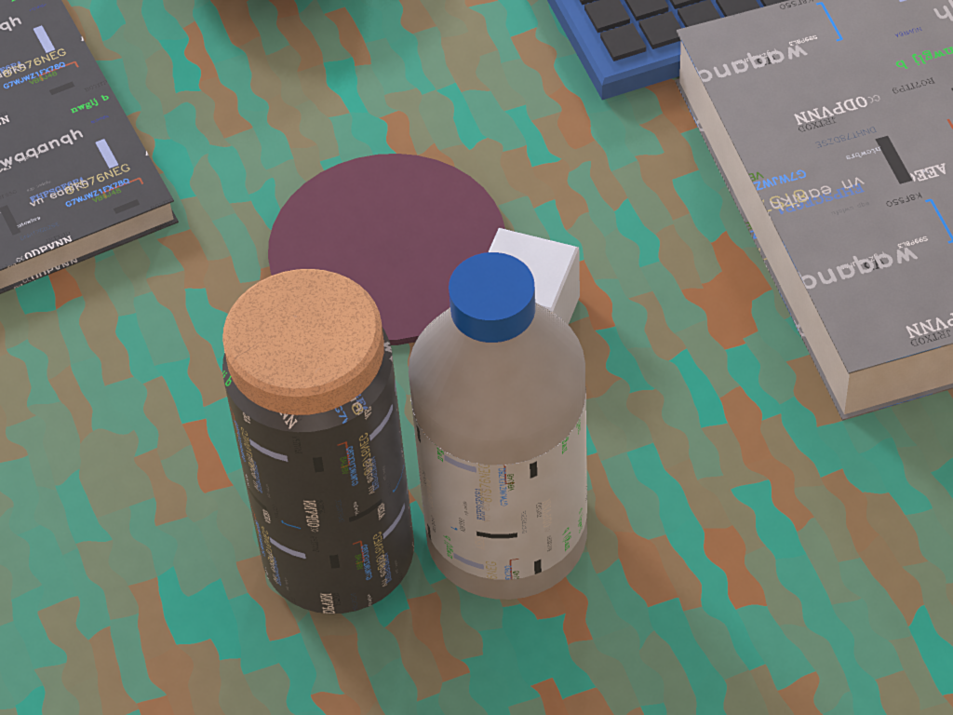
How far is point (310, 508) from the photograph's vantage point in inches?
35.95

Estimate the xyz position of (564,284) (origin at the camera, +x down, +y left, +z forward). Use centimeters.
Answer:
(-3.0, -3.6, 103.0)

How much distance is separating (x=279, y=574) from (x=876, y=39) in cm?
36.3

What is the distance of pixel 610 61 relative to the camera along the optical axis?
1128 mm

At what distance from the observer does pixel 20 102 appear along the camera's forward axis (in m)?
1.126

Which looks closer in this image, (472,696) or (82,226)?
(472,696)

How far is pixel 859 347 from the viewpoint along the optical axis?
1004 mm

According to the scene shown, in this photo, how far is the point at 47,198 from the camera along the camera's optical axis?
1.092 meters

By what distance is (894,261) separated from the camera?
1.029 metres

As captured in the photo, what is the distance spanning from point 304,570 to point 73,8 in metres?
0.359

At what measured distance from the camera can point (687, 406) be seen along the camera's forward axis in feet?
3.385

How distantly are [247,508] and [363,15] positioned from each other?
10.82 inches

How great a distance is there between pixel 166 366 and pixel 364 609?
5.83 inches

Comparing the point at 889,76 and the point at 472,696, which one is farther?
the point at 889,76

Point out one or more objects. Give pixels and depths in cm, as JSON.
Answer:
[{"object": "coaster", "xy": [388, 233], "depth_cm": 108.8}]

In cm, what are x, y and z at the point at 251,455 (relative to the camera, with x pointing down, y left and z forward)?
(3.5, 8.1, 90.2)

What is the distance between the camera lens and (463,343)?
0.883 metres

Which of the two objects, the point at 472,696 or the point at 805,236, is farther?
the point at 805,236
